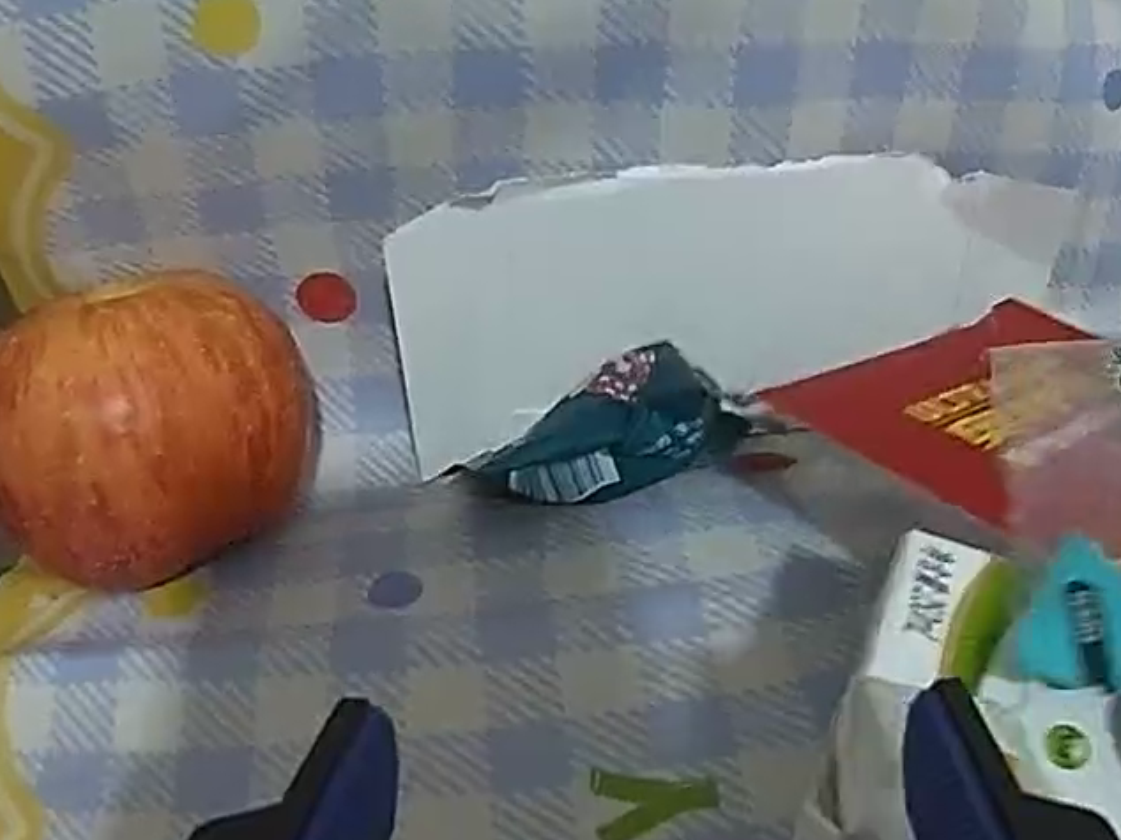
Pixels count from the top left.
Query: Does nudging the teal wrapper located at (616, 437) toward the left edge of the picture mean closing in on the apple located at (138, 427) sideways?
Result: yes
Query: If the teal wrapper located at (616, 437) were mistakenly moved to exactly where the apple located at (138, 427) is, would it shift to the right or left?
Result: left
